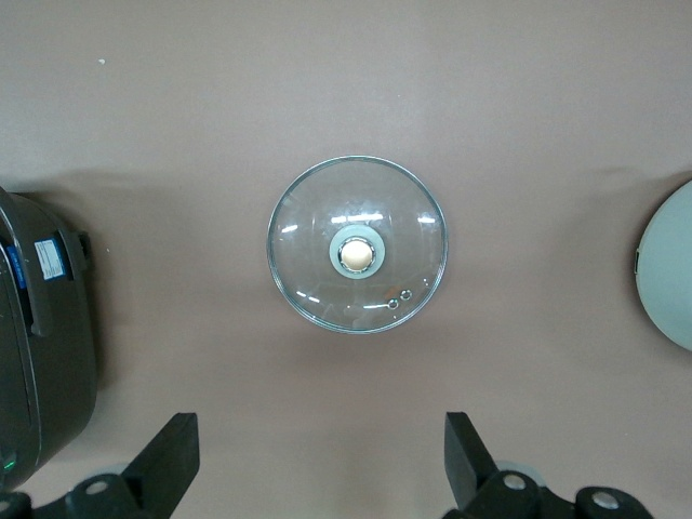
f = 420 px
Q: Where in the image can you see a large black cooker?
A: (44, 336)
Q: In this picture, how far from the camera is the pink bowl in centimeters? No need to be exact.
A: pink bowl not visible
